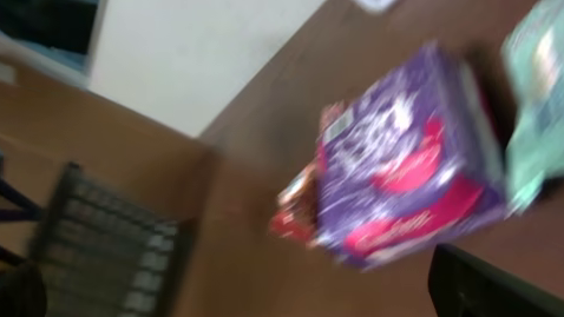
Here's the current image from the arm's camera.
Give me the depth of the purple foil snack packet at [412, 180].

Its depth is about 0.218 m.

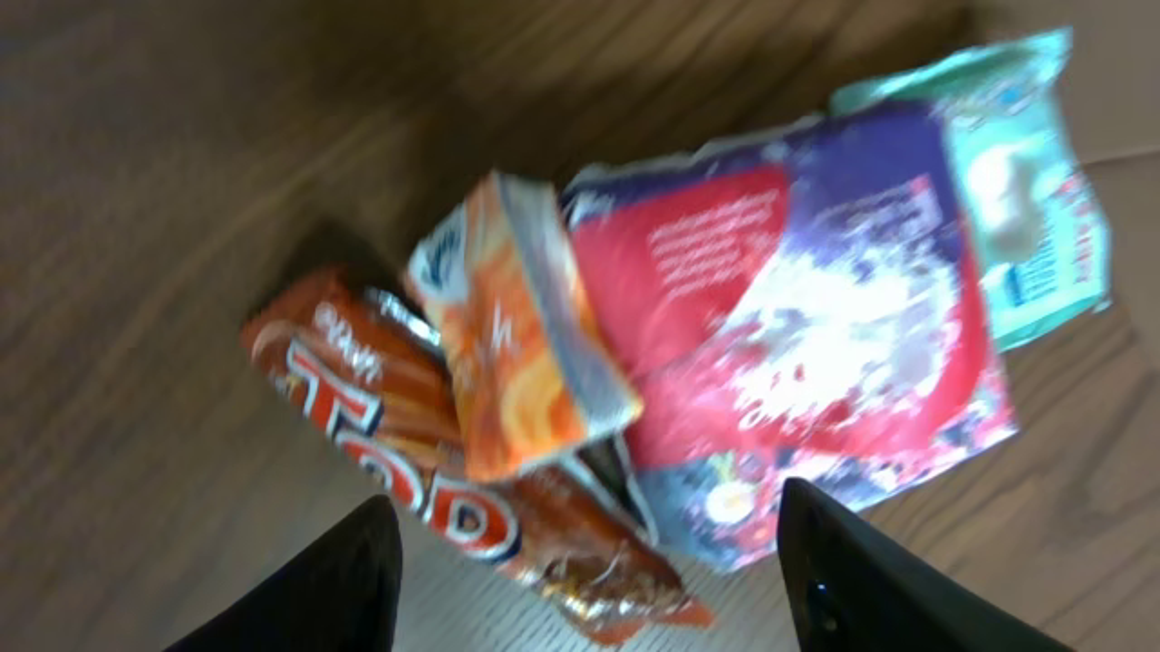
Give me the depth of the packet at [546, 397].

Its depth is about 0.150 m.

